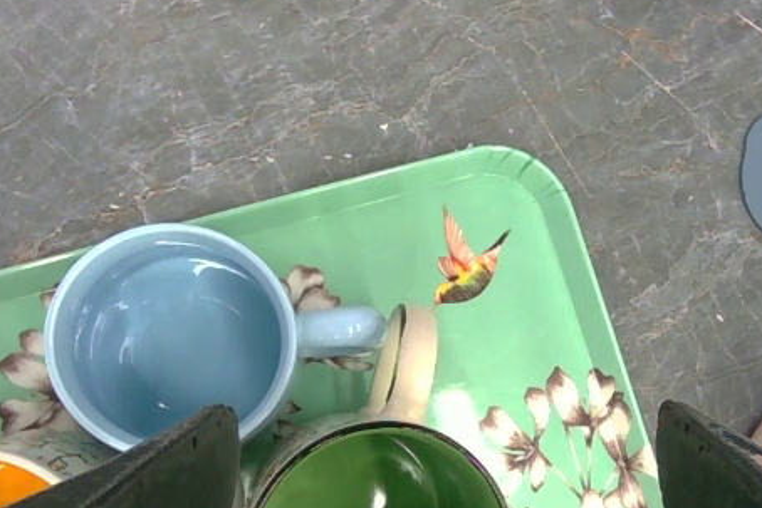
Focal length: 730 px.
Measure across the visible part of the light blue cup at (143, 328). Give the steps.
Actual span: about 9.3 cm
Opposite edges: (60, 286), (286, 400)
Apparent span = sqrt((286 - 60)^2 + (400 - 286)^2) = 253 px
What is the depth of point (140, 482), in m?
0.10
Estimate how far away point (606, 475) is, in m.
0.41
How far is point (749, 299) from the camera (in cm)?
44.6
